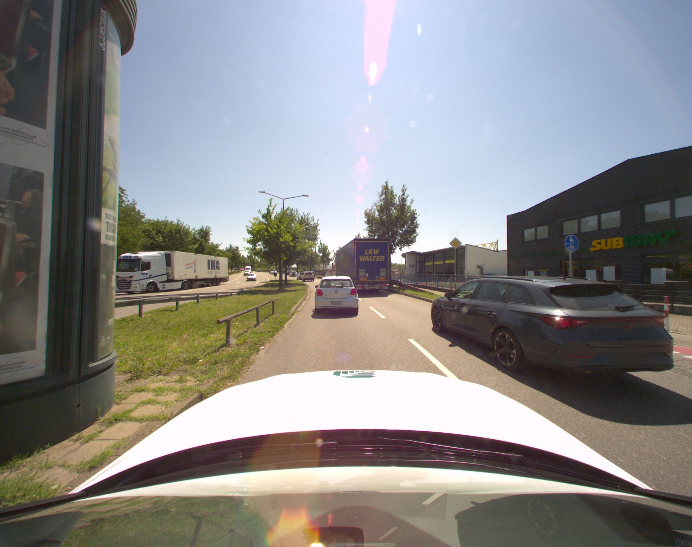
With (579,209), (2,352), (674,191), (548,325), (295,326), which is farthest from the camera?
(579,209)

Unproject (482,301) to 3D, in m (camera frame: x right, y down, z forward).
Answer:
(2.44, 0.55, 4.79)

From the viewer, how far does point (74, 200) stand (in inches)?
89.4

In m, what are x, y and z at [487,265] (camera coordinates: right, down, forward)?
(19.41, -0.90, 36.82)

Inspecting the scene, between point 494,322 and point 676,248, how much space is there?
17211mm

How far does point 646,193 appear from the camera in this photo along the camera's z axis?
47.9ft

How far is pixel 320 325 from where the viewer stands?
7804 mm

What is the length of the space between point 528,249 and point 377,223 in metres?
13.0

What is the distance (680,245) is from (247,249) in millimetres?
27922

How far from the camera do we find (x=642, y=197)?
14.8 m

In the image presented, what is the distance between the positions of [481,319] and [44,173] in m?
5.79

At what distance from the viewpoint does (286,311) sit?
33.2 ft

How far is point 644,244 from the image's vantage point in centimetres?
1454

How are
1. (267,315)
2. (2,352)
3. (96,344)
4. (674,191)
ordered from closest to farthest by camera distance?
(2,352), (96,344), (267,315), (674,191)

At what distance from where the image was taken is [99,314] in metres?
2.48

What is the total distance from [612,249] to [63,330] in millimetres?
23515

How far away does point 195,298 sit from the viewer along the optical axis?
504 inches

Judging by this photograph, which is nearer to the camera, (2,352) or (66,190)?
(2,352)

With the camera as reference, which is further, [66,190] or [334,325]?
[334,325]

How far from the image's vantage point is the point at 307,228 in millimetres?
33282

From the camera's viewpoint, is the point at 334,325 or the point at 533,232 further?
the point at 533,232

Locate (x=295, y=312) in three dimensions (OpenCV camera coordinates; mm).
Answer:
(-2174, 1574, 10246)

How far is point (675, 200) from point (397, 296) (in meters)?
15.3
